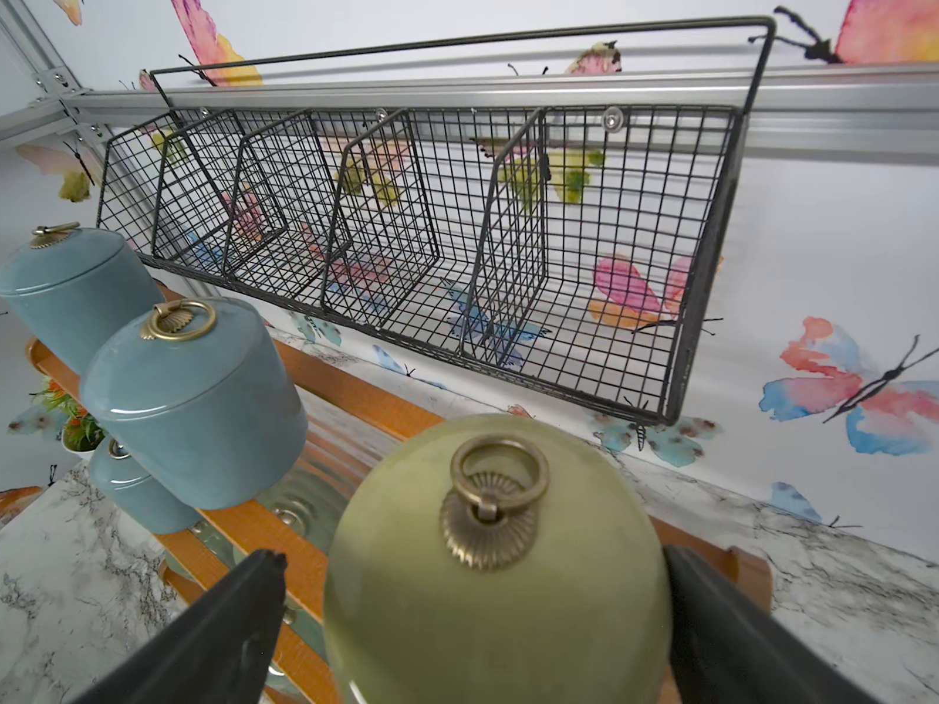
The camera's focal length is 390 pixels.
Current distance from fingertips to the dusty blue tea canister located at (122, 480)? (in cm) Just the number.
33
